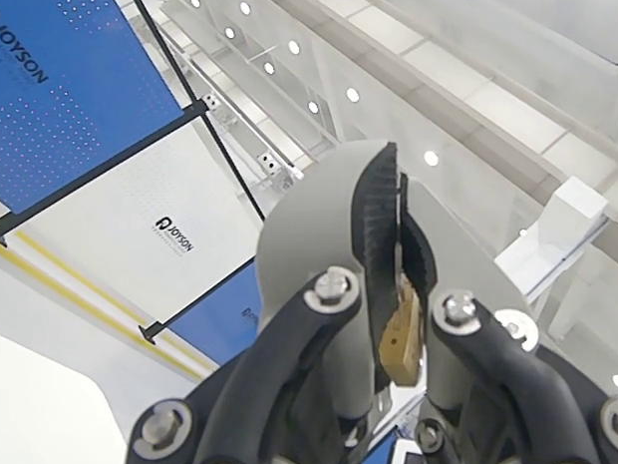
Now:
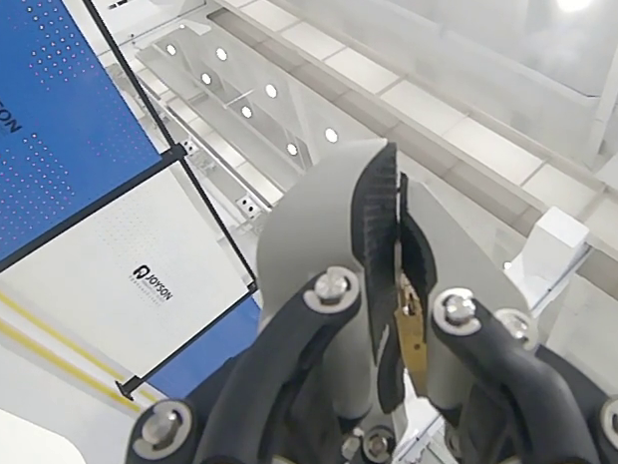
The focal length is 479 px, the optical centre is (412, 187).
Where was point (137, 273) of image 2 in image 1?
[159, 225]
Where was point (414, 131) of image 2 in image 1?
[435, 94]
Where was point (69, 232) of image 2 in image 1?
[94, 182]
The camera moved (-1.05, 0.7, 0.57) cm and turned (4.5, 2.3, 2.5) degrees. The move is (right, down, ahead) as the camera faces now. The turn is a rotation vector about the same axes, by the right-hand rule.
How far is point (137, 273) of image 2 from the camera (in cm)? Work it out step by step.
Same point in image 1: (159, 225)
Lens distortion: small
With the camera's turn undone = (159, 225) rotated by (-4.5, -2.3, -2.5) degrees = (134, 276)
Disparity in x = 134 - 137 = -3 px, too small to triangulate
Estimated depth ≈ 201.5 cm
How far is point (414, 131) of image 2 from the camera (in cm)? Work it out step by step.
Same point in image 1: (435, 94)
Lens distortion: small
With the camera's turn undone = (435, 94) rotated by (-4.5, -2.3, -2.5) degrees = (412, 132)
Disparity in x = 412 - 414 = -2 px, too small to triangulate
Estimated depth ≈ 494.2 cm
